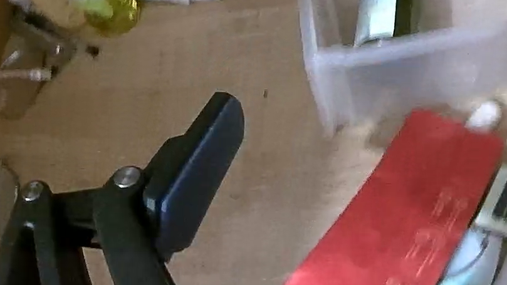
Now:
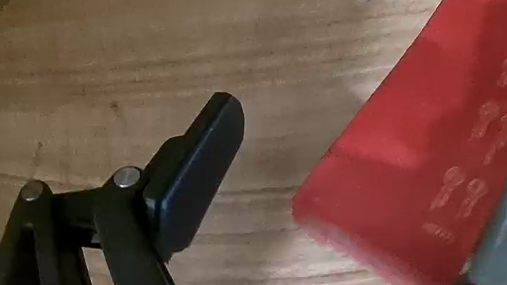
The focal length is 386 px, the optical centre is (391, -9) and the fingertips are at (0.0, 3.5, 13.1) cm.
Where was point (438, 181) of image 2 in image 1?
out of view
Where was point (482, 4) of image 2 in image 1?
[423, 146]
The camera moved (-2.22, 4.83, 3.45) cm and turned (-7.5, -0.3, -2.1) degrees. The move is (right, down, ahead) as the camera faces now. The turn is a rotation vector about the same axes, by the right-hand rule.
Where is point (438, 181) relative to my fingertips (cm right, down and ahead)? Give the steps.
Match in image 1: out of view, so can't triangulate
Depth by eye ~ 10.7 cm
Right of the camera ~ 1.4 cm
Down from the camera ~ 5.8 cm
From the fingertips = (right, down, depth) - fingertips = (1.4, 5.8, 10.7) - (0.0, 3.5, 13.1) = (1.4, 2.3, -2.4) cm
Between the fingers? maybe
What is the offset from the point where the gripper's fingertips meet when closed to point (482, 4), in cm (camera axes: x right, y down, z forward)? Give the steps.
Match in image 1: (423, 146)
Lens distortion: too large to triangulate
Depth by eye ~ 15.9 cm
Right of the camera = (x - centre x) * depth / focal length = (482 - 391) * 15.9 / 386 = 3.7 cm
Down from the camera = (y - centre y) * depth / focal length = (4 - (-9)) * 15.9 / 386 = 0.5 cm
From the fingertips = (right, down, depth) - fingertips = (3.7, 0.5, 15.9) - (0.0, 3.5, 13.1) = (3.7, -3.0, 2.8) cm
Between the fingers? no
